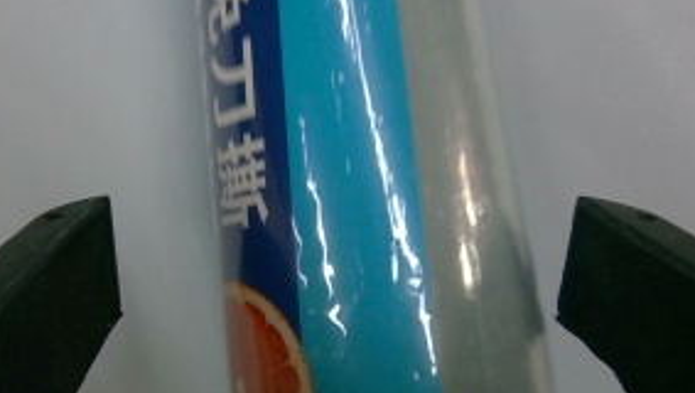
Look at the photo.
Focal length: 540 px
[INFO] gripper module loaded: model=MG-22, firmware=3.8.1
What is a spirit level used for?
A spirit level is used to check whether a surface is perfectly horizontal or vertical.
Out of pixel (x=8, y=23) and the roll @ (x=352, y=187), which is closer in?
roll @ (x=352, y=187)
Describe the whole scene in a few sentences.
A shiny, rounded package stands out against a plain, pale background, with bands of dark blue, bright blue and grey running along it. It has white Chinese characters and a picture of a cut citrus fruit on it. Dark gripper fingers show at the left and right edges.
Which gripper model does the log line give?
The log line gives the model as MG-22.
Measure the straight-line distance from pixel (x=435, y=391) to pixel (x=612, y=119). Answer in centimetres. Leave out the unit.
10.7
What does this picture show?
It shows a close-up of a glossy blue and grey cylindrical package between two dark gripper fingers.
